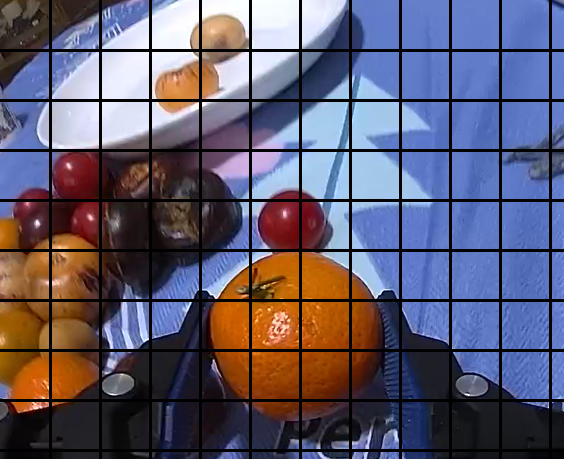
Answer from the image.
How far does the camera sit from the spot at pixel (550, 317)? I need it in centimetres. 12.4 cm
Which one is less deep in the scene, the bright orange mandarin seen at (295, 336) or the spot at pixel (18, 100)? The bright orange mandarin seen at (295, 336)
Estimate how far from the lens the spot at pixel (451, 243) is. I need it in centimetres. 15.7 cm
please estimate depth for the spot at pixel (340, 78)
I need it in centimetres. 25.7 cm
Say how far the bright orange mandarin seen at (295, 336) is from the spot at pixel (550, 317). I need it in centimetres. 9.0 cm
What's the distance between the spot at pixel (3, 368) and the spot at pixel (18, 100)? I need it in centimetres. 47.9 cm
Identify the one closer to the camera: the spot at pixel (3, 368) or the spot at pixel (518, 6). The spot at pixel (3, 368)
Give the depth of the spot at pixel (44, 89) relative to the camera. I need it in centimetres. 48.6 cm
